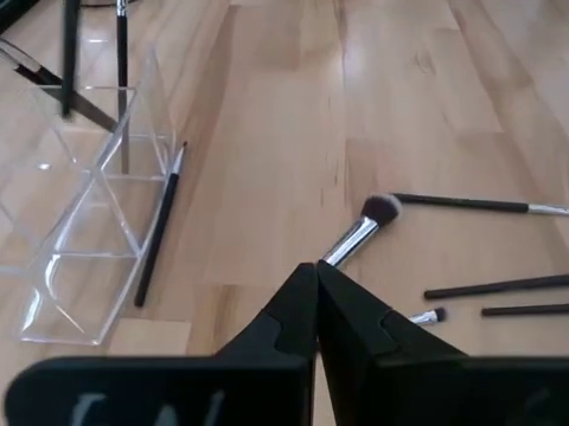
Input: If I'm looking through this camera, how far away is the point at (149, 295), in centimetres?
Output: approximately 22.1 cm
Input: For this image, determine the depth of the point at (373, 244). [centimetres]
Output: approximately 24.5 cm
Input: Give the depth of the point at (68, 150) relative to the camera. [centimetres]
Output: approximately 30.2 cm
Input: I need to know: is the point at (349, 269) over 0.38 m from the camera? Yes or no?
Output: no
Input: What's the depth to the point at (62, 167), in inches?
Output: approximately 11.4 in
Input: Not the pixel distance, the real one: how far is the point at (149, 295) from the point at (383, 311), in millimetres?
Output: approximately 179 mm
